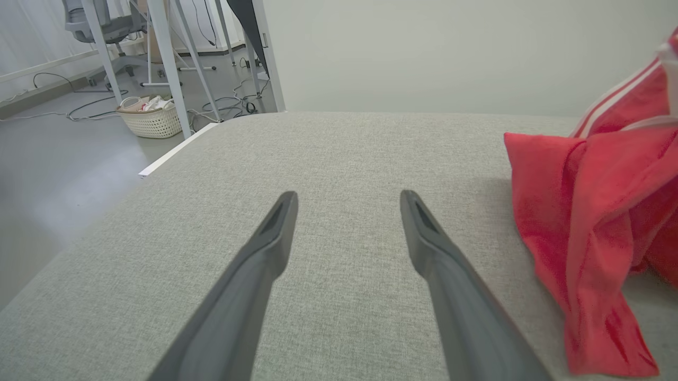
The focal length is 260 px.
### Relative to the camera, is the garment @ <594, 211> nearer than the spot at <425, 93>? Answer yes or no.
Yes.

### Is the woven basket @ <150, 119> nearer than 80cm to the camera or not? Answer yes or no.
No.

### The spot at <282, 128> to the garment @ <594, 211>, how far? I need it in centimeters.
38.1cm.

